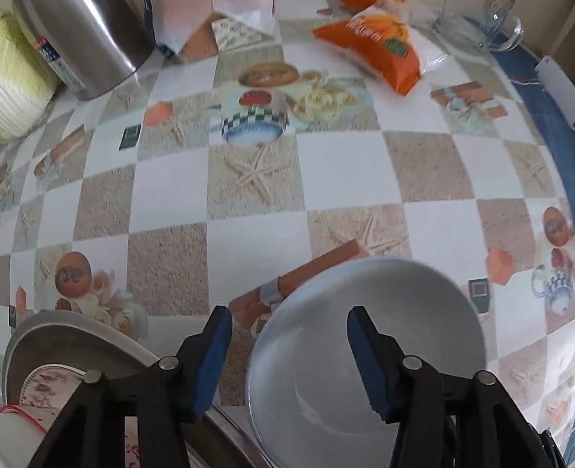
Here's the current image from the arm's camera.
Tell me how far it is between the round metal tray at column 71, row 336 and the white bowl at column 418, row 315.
roughly 183 mm
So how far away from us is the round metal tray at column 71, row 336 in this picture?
The camera is 99 mm from the round metal tray at column 71, row 336.
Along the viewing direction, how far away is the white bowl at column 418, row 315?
Approximately 116 mm.
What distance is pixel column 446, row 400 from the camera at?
Around 60 mm.
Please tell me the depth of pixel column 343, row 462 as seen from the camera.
94 mm from the camera.
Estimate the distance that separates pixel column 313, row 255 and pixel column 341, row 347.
About 60 mm apart.
